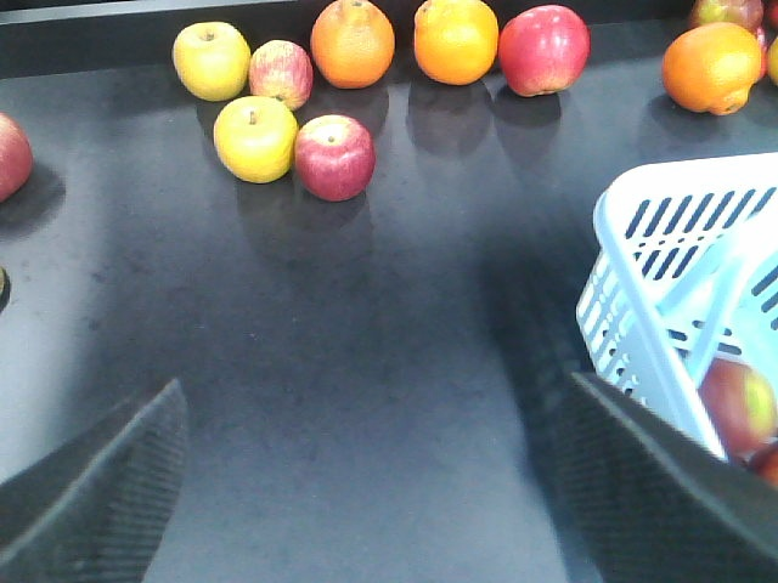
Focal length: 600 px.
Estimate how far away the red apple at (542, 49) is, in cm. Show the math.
Physical size ≈ 9.1 cm
Opposite edges: (499, 56), (590, 42)
Size in the image = √((590 - 499)² + (56 - 42)²) = 92 px
Distance from the camera = focal length × physical size / size in the image = 600 × 9.1 / 92 = 59.3 cm
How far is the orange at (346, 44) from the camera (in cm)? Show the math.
Physical size ≈ 8.9 cm
Opposite edges: (311, 44), (394, 44)
Size in the image = 394 - 311 = 83 px
Distance from the camera = focal length × physical size / size in the image = 600 × 8.9 / 83 = 64.3 cm
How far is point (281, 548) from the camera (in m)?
0.416
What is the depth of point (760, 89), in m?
0.685
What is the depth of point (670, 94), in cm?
65.4
